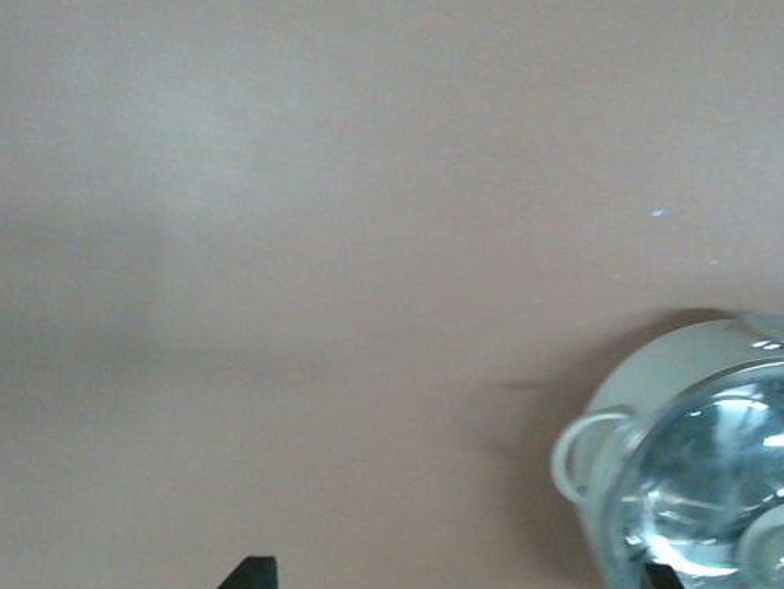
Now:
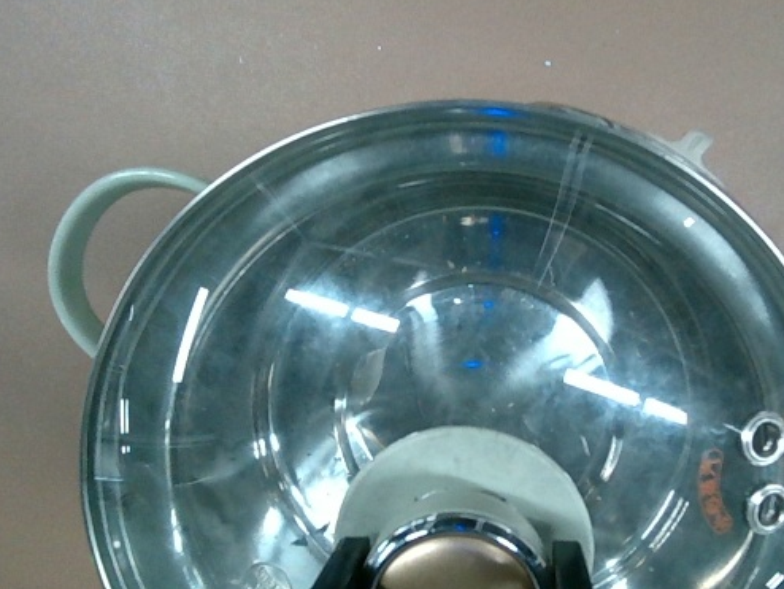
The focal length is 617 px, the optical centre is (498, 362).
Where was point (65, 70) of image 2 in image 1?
[443, 331]
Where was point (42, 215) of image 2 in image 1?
[438, 411]
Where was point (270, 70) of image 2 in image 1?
[558, 303]
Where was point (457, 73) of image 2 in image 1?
[665, 280]
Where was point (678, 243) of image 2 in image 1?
out of view
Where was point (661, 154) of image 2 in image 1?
out of view
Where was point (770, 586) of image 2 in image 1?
out of view
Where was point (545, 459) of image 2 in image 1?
out of view
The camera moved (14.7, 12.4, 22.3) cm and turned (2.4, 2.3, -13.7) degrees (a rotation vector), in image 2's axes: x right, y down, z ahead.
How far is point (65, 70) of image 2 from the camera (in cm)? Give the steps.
Match in image 1: (443, 331)
Lens distortion: small
Corrected for the turn = (443, 331) rotated by (-2.4, -2.3, 13.7) degrees = (424, 341)
Shift in x = 424 - 65 = 359 px
Pixels from centre = 424 - 498 = -74 px
Depth = (focal length * move right - pixels from centre * move ahead) / shift = (617 * 14.7 - (-74) * 22.3) / 359 = (9069.9 - (-1650.2)) / 359 = 10720.1 / 359 = 29.9 cm
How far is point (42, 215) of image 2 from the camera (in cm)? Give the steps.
Match in image 1: (438, 411)
Lens distortion: small
Corrected for the turn = (438, 411) rotated by (-2.4, -2.3, 13.7) degrees = (400, 418)
Shift in x = 400 - 42 = 358 px
Pixels from centre = 400 - 498 = -98 px
Depth = (focal length * move right - pixels from centre * move ahead) / shift = (617 * 14.7 - (-98) * 22.3) / 358 = (9069.9 - (-2185.4)) / 358 = 11255.3 / 358 = 31.4 cm
